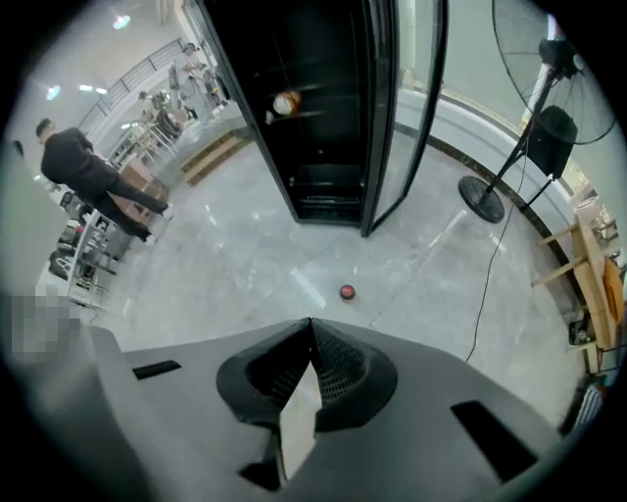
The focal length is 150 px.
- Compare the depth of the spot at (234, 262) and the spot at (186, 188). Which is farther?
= spot at (186, 188)
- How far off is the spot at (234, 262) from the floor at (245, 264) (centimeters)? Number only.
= 8.4
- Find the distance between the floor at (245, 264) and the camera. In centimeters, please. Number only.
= 80.2
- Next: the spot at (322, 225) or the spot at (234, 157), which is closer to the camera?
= spot at (322, 225)
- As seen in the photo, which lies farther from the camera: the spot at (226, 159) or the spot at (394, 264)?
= spot at (226, 159)
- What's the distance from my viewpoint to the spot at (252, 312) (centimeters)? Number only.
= 67.6
